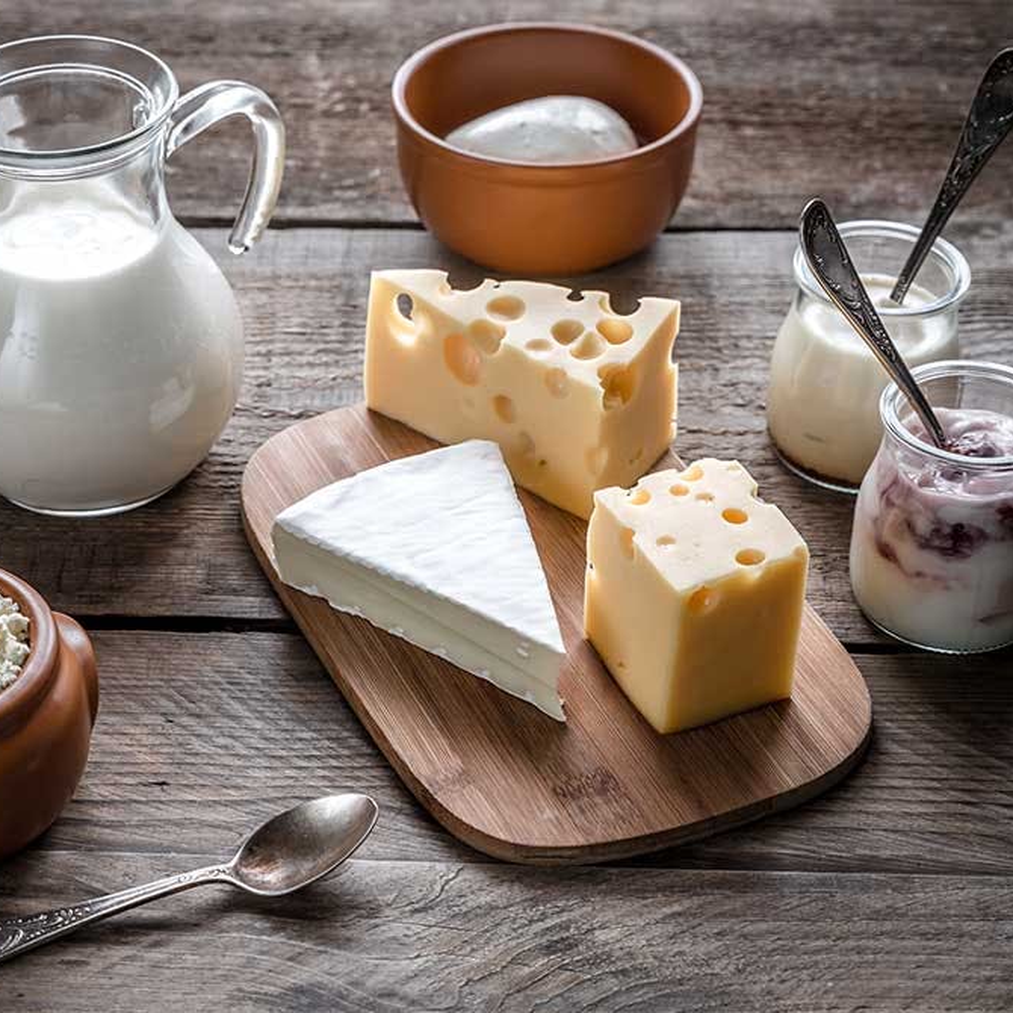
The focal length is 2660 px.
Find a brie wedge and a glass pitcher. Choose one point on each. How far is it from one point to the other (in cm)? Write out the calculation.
Brie wedge: at (436, 564), depth ≈ 84.9 cm
Glass pitcher: at (82, 275), depth ≈ 86.1 cm
Offset in the image plane ≈ 14.7 cm
Depth offset = 86.1 - 84.9 = 1.2 cm
Distance = √(offset in the image plane² + depth offset²) = √(14.7² + 1.2²) = 14.7 cm
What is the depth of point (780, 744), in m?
0.820
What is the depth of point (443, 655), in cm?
85.4
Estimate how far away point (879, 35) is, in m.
1.213
